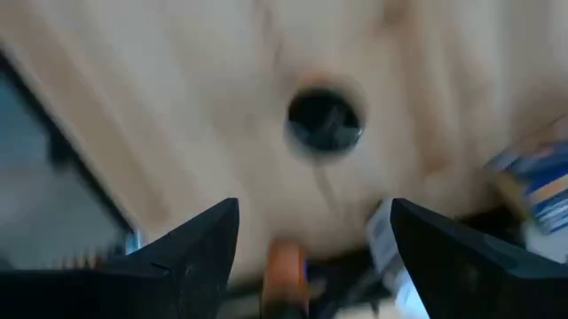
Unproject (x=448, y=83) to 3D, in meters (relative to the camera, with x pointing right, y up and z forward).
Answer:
(0.143, 0.069, 0.256)

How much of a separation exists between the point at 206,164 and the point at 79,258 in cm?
21.8

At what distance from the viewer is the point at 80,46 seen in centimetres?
25.1

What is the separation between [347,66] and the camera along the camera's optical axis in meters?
0.25

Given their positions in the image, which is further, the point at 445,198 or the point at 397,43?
the point at 445,198

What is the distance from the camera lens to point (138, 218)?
0.32 metres

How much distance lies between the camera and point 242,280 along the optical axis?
0.35 meters

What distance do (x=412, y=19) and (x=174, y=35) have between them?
0.661 ft

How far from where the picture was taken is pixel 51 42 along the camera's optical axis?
0.820ft

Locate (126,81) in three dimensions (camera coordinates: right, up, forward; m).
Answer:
(-0.150, 0.072, 0.262)

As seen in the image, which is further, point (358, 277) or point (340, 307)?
point (358, 277)

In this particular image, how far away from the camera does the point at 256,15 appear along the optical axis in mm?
238

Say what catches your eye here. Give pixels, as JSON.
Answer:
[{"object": "black-capped jar", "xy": [324, 119]}]

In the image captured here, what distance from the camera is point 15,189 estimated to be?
0.31m

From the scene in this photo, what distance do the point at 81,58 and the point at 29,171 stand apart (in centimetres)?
14.5

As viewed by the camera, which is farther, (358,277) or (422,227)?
(358,277)

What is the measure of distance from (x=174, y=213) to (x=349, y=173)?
0.643 feet

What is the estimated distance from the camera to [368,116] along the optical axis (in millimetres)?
270
